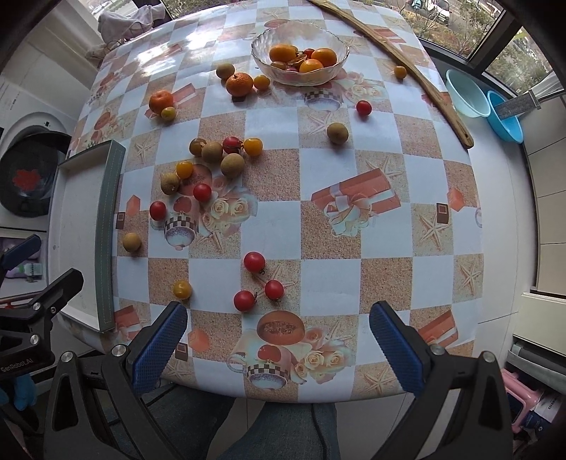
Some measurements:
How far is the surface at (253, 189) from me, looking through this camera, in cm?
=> 24.1 centimetres
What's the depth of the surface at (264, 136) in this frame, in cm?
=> 24.3 centimetres
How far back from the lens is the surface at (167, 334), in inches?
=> 3.3 inches
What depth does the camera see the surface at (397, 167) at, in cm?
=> 22.5 centimetres
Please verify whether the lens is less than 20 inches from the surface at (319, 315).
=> yes
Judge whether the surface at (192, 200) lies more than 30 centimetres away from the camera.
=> no
